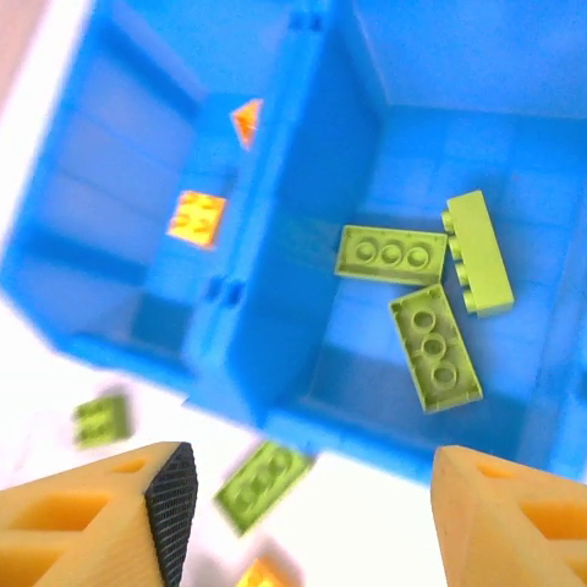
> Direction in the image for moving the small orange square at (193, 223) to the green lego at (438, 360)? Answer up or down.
Down.
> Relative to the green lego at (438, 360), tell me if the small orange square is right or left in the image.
Left.
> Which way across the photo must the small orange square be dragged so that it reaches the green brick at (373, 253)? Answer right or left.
Right.
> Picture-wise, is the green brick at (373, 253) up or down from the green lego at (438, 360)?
Up.
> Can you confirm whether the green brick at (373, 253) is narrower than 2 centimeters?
No.
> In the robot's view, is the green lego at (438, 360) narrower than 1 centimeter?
No.
